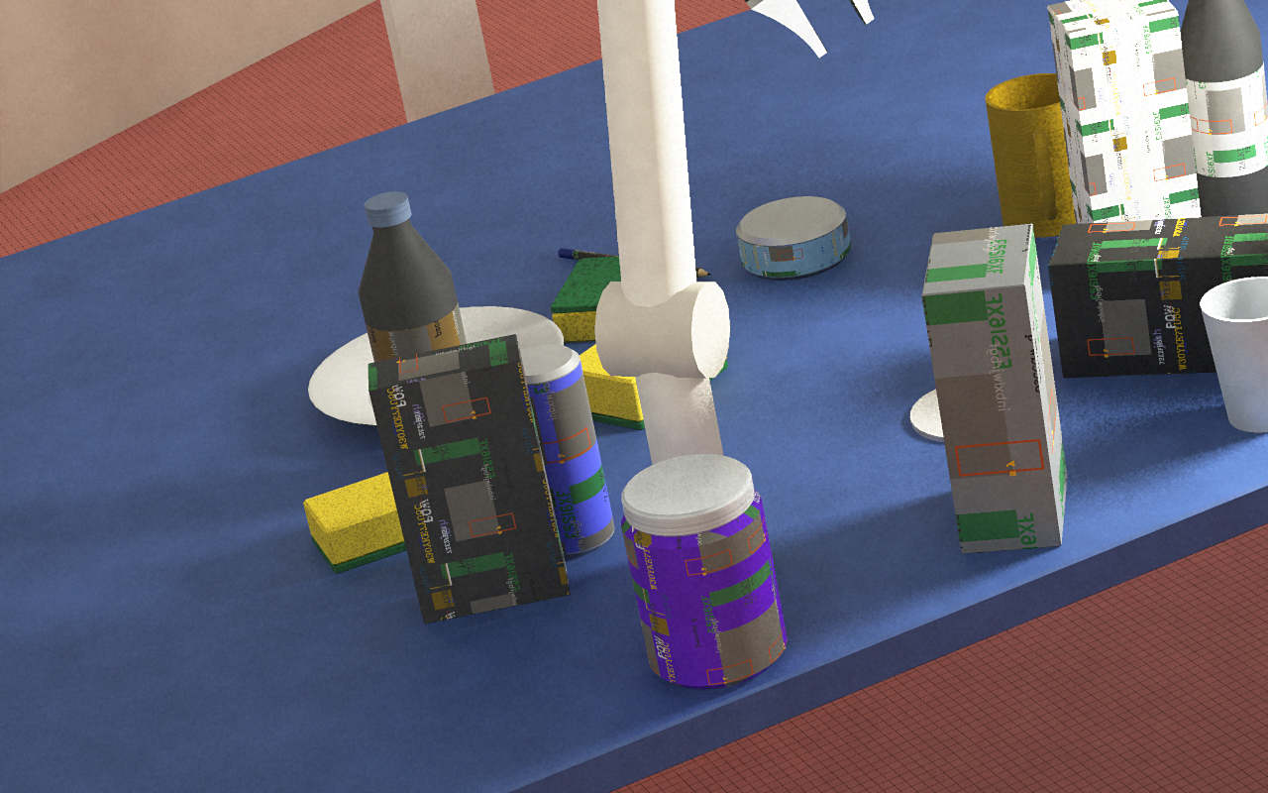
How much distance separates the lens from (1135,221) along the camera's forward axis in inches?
89.55

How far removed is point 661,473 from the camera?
1986 mm

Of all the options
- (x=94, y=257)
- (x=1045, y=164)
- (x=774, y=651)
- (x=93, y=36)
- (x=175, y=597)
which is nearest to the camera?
(x=774, y=651)

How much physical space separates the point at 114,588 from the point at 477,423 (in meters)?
0.333

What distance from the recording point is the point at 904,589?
2054mm

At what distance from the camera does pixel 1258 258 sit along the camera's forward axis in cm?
219.4

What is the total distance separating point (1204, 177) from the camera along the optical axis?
2.443 metres

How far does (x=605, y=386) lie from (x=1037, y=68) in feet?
2.174

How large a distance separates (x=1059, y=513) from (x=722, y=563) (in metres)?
0.250

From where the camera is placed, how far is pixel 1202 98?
241.1 cm

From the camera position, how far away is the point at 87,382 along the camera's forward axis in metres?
2.569

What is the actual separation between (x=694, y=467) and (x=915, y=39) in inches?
40.32

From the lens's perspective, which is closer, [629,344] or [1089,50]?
[629,344]

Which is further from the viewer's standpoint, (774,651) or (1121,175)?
(1121,175)

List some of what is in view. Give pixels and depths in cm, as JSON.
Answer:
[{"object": "box", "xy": [996, 389], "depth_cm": 202.3}]

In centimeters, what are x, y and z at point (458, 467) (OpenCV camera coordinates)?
(-11.1, 4.5, 207.8)

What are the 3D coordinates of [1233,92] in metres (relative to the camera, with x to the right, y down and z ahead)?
(0.436, -0.221, 2.401)

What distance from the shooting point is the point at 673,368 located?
6.634 ft
